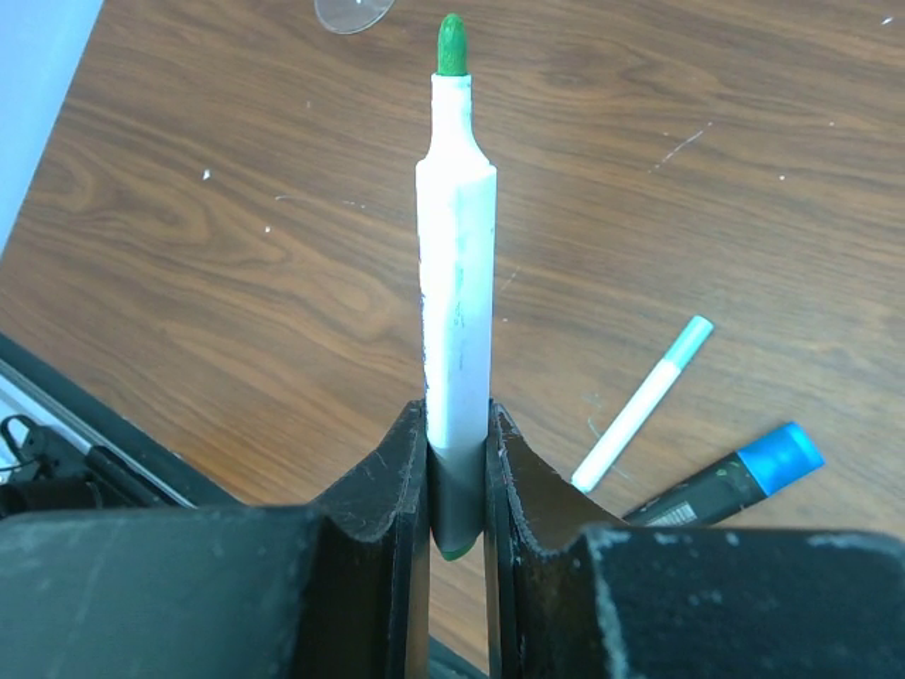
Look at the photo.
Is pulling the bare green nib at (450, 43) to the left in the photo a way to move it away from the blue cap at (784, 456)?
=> yes
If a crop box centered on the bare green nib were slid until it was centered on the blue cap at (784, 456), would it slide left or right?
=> right
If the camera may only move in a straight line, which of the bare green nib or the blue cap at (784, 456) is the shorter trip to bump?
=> the bare green nib
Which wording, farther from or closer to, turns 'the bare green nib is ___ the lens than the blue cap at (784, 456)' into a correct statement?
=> closer to
